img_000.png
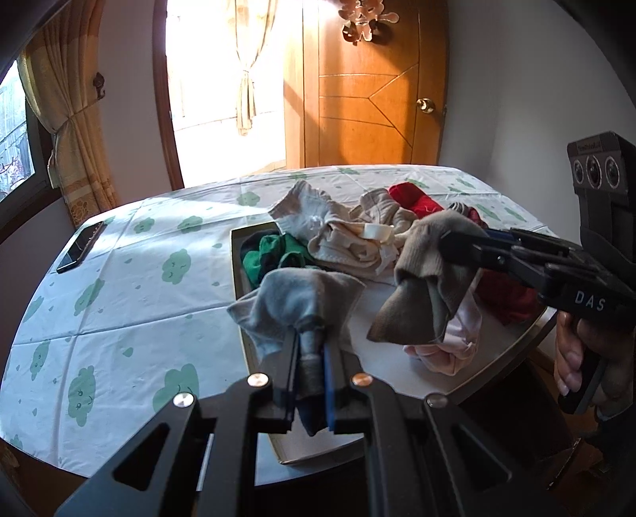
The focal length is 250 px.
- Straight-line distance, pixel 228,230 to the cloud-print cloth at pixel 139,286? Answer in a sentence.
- The distance from pixel 228,230 to the cloud-print cloth at pixel 139,286 is 14.5 cm.
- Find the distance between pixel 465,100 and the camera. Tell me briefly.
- The camera sees pixel 465,100 at a depth of 59.6 cm.
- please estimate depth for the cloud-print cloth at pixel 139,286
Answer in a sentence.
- The camera sees the cloud-print cloth at pixel 139,286 at a depth of 23.4 cm.
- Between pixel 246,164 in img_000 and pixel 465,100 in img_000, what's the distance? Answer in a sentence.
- The straight-line distance between pixel 246,164 in img_000 and pixel 465,100 in img_000 is 232.2 cm.
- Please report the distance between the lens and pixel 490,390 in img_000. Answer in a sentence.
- In camera coordinates, pixel 490,390 in img_000 has a depth of 14.8 cm.
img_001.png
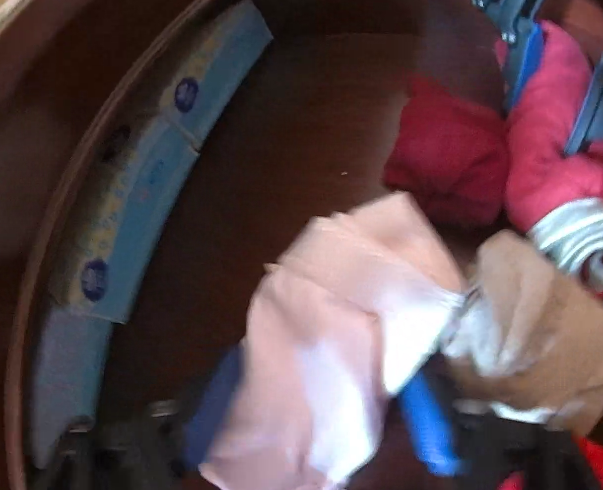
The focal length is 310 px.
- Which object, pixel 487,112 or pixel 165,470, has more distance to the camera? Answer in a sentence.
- Of pixel 487,112 and pixel 165,470, the one sitting further away is pixel 487,112.
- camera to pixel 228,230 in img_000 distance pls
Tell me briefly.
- Pixel 228,230 in img_000 is at a depth of 32.0 cm.
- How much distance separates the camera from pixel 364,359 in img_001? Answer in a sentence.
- The picture puts pixel 364,359 in img_001 at a depth of 9.3 cm.
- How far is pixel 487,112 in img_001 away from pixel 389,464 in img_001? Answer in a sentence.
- The actual distance between pixel 487,112 in img_001 and pixel 389,464 in img_001 is close to 18.7 cm.
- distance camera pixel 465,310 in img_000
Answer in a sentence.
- Judging by eye, pixel 465,310 in img_000 is 16.7 cm from the camera.
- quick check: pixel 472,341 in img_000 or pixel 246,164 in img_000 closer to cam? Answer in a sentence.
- Looking at pixel 472,341 in img_000 and pixel 246,164 in img_000, the camera sits closer to pixel 472,341 in img_000.
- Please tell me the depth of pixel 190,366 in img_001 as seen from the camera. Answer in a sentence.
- The estimated depth of pixel 190,366 in img_001 from the camera is 17.1 cm.
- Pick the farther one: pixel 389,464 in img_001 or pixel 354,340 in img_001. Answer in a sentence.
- Of pixel 389,464 in img_001 and pixel 354,340 in img_001, the more distant from the viewpoint is pixel 389,464 in img_001.
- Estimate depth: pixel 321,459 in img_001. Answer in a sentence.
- The camera is separated from pixel 321,459 in img_001 by 8.9 cm.
